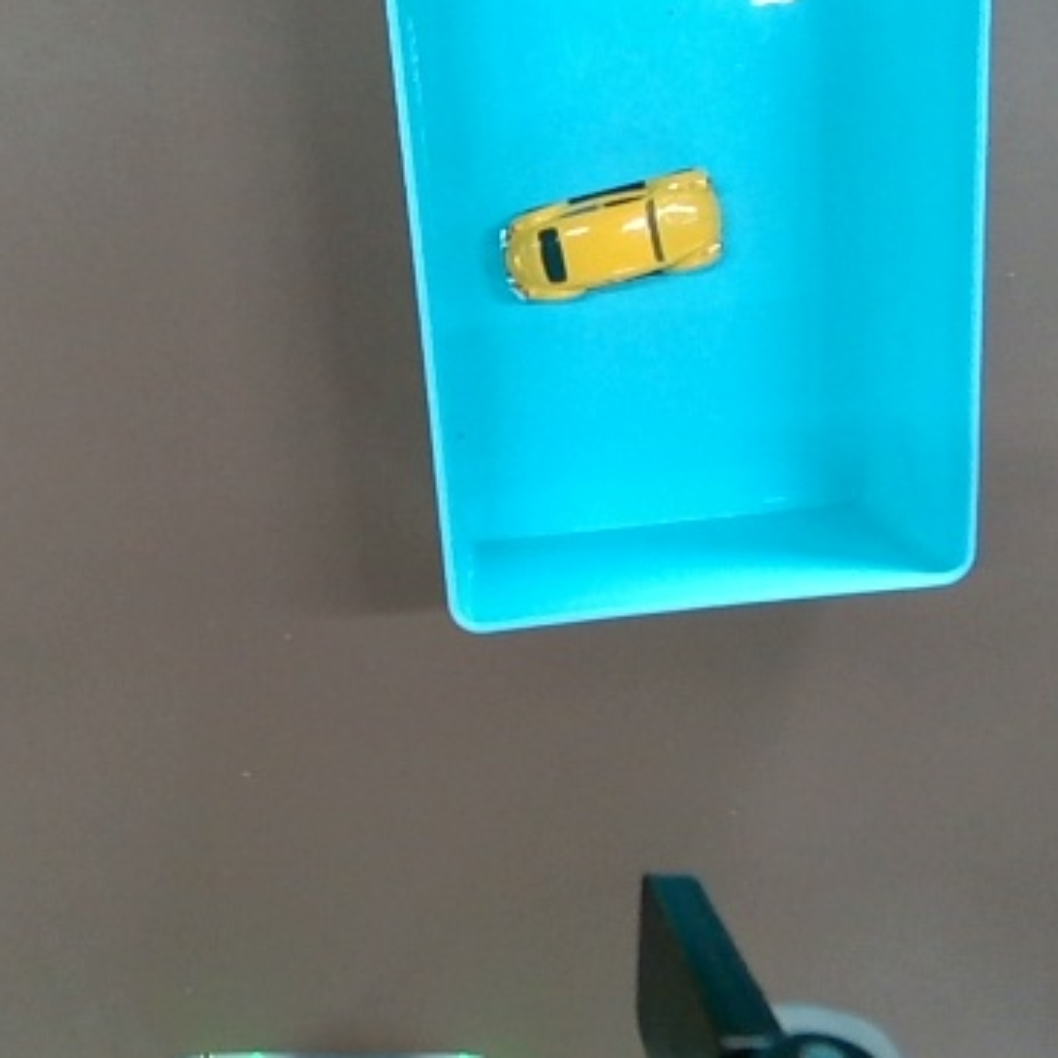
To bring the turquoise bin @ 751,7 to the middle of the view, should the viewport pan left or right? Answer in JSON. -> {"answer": "right"}
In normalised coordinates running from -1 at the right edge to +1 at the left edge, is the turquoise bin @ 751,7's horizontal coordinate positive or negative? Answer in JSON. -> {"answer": "negative"}
